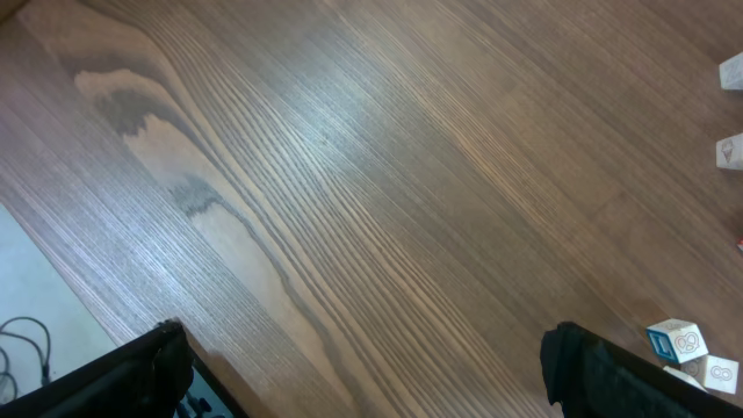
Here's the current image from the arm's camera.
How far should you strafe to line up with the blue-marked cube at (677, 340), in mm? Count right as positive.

293

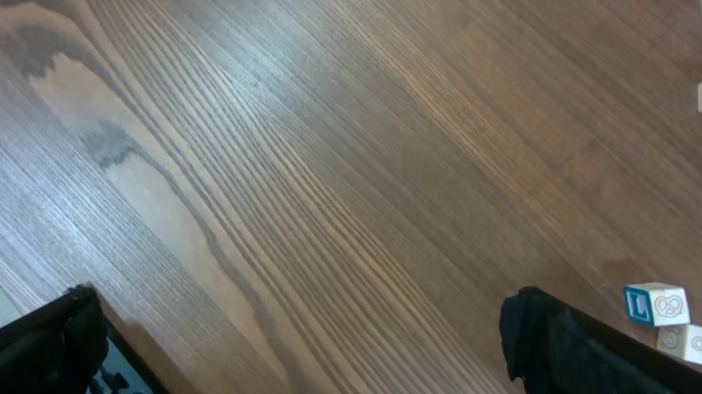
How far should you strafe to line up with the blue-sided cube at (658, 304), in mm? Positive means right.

296

